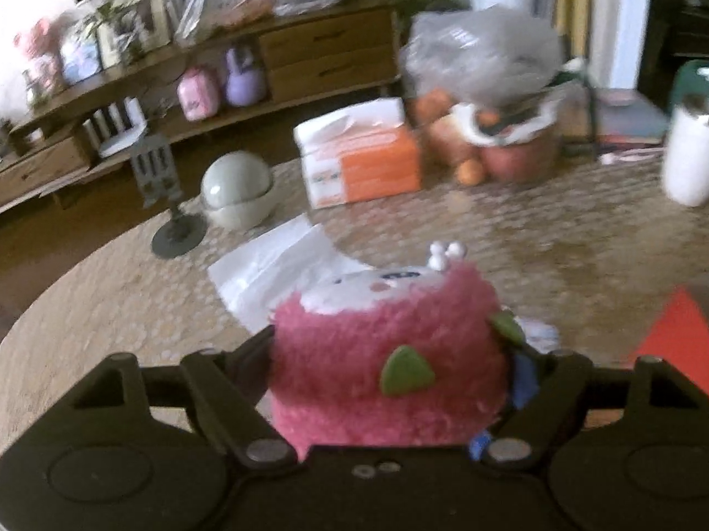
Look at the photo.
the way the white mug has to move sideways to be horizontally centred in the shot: left.
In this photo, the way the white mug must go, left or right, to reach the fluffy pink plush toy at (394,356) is left.
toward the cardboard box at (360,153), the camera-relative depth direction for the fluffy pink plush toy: farther
